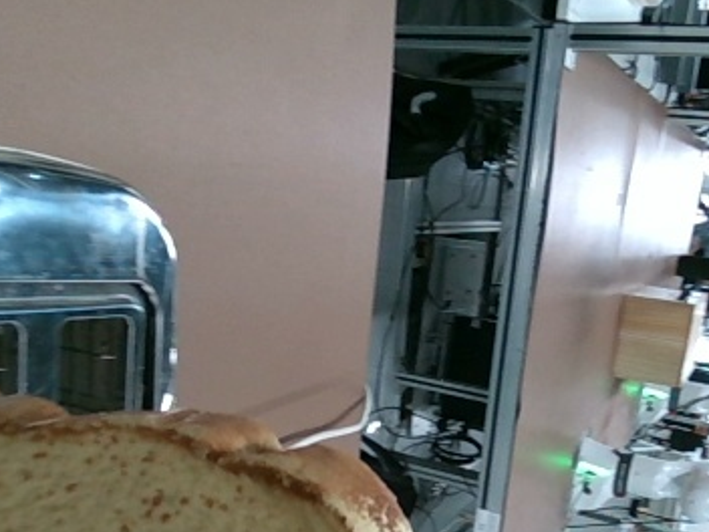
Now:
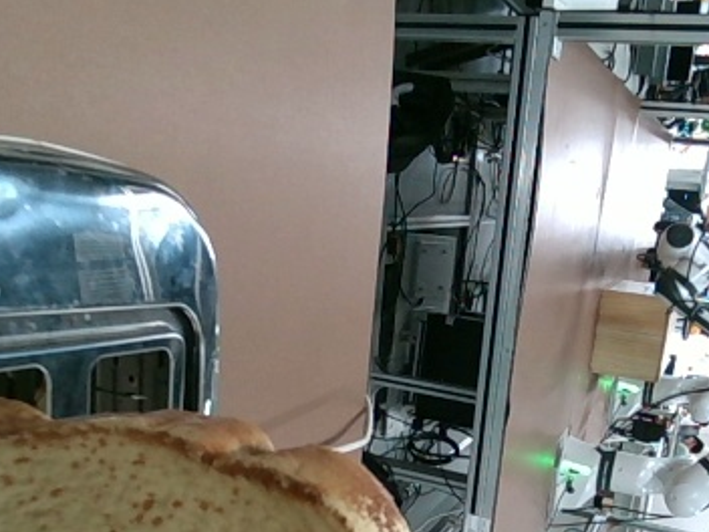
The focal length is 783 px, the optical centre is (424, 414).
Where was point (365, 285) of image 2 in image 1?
[364, 281]
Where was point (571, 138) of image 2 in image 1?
[587, 145]
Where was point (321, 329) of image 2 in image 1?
[318, 321]
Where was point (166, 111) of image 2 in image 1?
[168, 122]
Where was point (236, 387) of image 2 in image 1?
[226, 371]
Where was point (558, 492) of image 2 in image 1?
[575, 493]
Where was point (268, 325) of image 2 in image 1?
[266, 315]
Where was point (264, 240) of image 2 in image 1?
[262, 238]
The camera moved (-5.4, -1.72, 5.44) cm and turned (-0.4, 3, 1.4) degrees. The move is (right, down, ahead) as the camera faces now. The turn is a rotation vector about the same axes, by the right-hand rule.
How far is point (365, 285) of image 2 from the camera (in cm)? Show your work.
In image 1: (364, 281)
Lens distortion: small
With the camera's turn undone = (364, 281) rotated by (0.4, -3, -1.4) degrees = (319, 277)
Parallax in x = 319 - 365 = -46 px
Pixels from centre = 319 - 424 = -105 px
Depth = (focal length · move right - pixels from centre · move ahead) / parallax = (783 · (-5.4) - (-105) · 5.44) / (-46) = (-4228.2 - (-571.2)) / (-46) = -3657 / (-46) = 79.5 cm
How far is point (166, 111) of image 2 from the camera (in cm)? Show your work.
In image 1: (168, 122)
Lens distortion: small
With the camera's turn undone = (168, 122) rotated by (0.4, -3, -1.4) degrees = (114, 117)
Parallax in x = 114 - 166 = -52 px
Pixels from centre = 114 - 424 = -310 px
Depth = (focal length · move right - pixels from centre · move ahead) / parallax = (783 · (-5.4) - (-310) · 5.44) / (-52) = (-4228.2 - (-1686.4)) / (-52) = -2541.8 / (-52) = 48.9 cm
